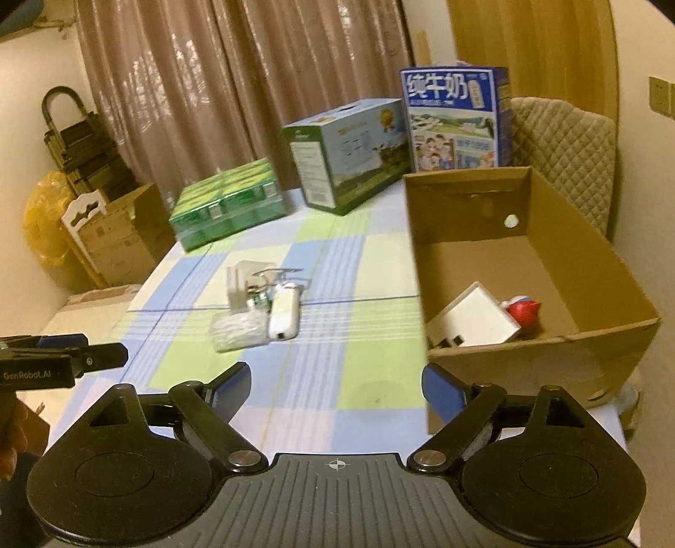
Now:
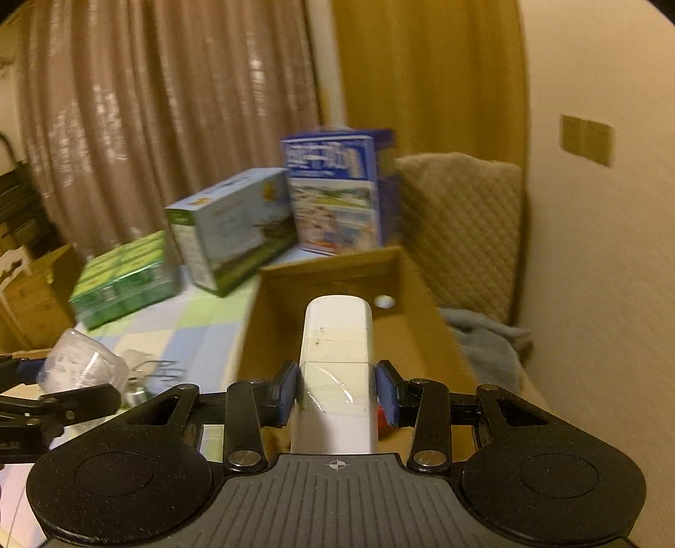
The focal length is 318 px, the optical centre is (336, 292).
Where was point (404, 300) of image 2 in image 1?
[529, 221]
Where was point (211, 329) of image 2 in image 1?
[334, 242]
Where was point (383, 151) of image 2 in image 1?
[500, 87]
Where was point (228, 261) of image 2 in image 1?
[349, 180]
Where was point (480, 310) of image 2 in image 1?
hidden
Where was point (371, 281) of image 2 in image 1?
[504, 198]
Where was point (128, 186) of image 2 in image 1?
[212, 127]
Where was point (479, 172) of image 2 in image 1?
[579, 120]
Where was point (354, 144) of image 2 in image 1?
[473, 76]
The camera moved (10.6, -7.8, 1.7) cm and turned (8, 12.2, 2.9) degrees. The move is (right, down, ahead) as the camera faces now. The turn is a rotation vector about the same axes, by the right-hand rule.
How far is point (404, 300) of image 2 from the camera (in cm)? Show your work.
In image 1: (529, 221)
Lens distortion: too large to triangulate
Depth by eye ~ 49.0 cm
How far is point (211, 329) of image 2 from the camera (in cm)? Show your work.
In image 1: (334, 242)
Lens distortion: too large to triangulate
Depth by eye ~ 56.2 cm
